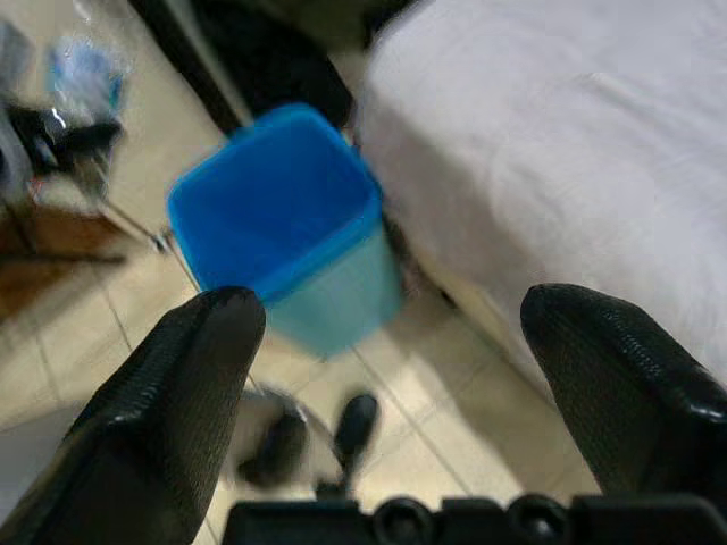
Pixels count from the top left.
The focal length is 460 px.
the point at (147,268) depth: 43.6 in
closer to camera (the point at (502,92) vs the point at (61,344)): The point at (502,92)
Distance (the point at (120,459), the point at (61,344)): 48.6 in
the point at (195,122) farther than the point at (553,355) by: 34.0 in
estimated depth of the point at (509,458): 27.2 in
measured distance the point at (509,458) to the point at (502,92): 21.3 in
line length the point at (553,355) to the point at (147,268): 45.6 in
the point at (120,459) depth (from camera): 2.4 in
